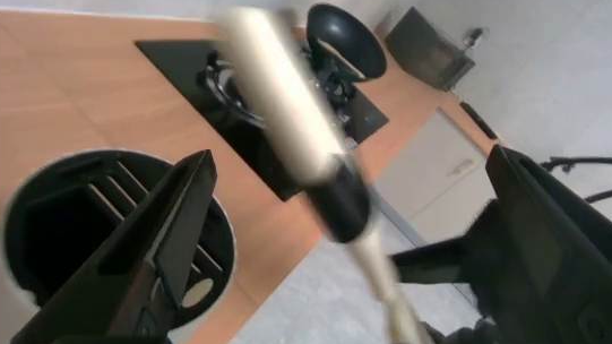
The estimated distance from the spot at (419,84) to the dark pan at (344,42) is 614 mm.
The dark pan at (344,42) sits 1118 mm from the camera.
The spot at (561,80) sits 1580 mm from the camera.
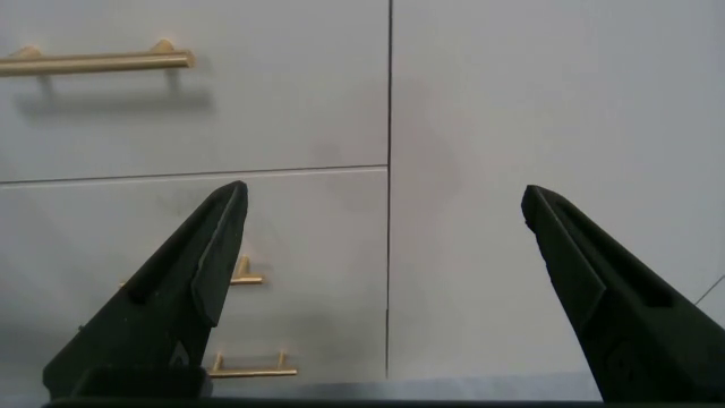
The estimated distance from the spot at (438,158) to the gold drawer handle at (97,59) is 232 mm.
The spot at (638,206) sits 329 mm from the camera.
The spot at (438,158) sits 283 mm from the camera.
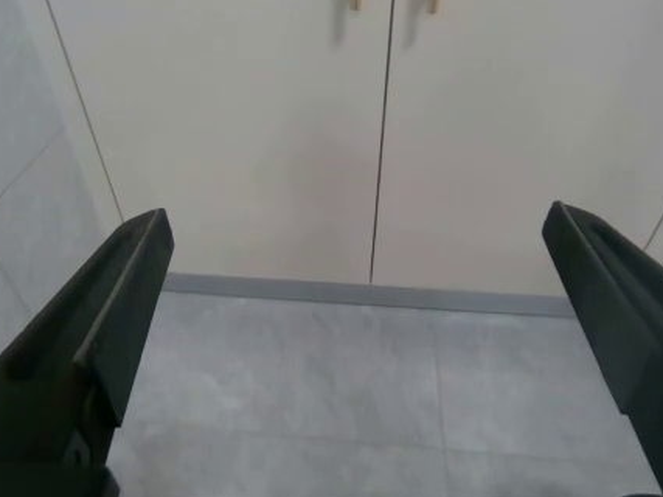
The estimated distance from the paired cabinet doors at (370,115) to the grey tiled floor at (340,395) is 476 mm.
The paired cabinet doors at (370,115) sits 661 mm from the camera.
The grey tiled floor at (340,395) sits 869 mm from the camera.
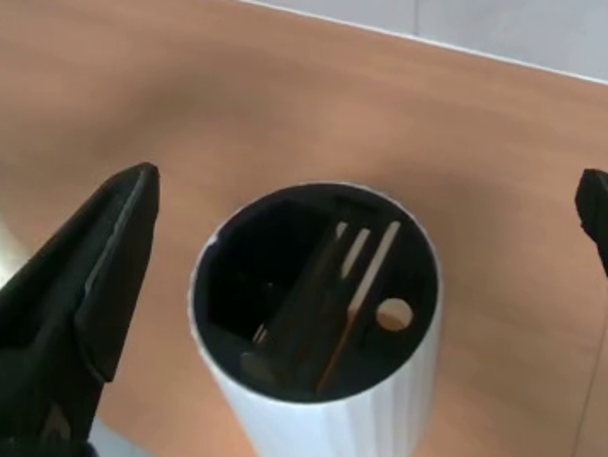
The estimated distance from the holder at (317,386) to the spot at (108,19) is 799 mm.
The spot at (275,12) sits 820 mm from the camera.
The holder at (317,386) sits 297 mm from the camera.
